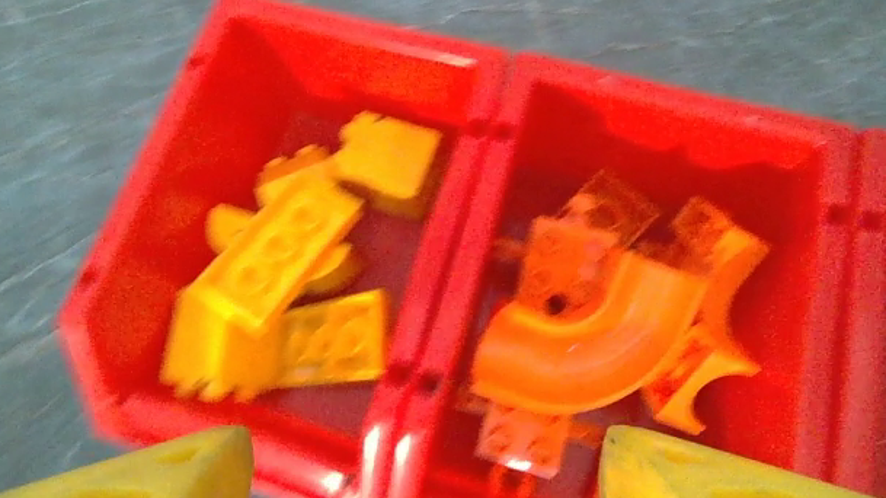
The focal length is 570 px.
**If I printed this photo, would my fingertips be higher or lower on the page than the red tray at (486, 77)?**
lower

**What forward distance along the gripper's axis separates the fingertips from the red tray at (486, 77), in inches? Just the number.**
5.6

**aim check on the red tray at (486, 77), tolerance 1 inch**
no

